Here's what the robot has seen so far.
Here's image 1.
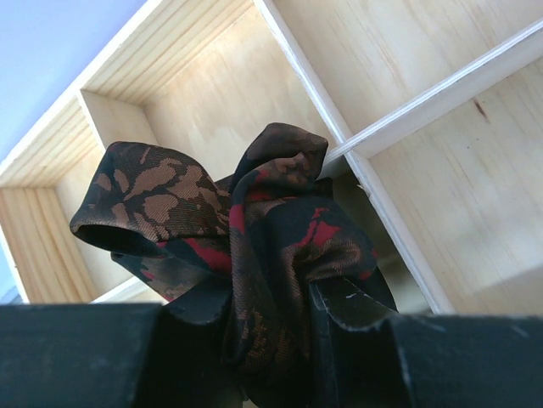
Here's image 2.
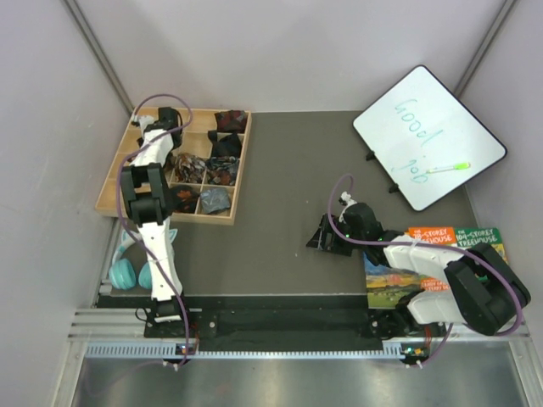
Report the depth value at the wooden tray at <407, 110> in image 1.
13 centimeters.
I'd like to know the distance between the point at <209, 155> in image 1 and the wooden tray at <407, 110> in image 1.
11 centimeters.
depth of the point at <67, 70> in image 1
24 centimeters.
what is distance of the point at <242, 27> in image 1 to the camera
19 centimeters.
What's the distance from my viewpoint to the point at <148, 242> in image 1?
10 centimeters.
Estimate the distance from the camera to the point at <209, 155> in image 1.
20 centimeters.
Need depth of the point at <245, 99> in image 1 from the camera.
19 centimeters.
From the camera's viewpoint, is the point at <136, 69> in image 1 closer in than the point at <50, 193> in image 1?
Yes.
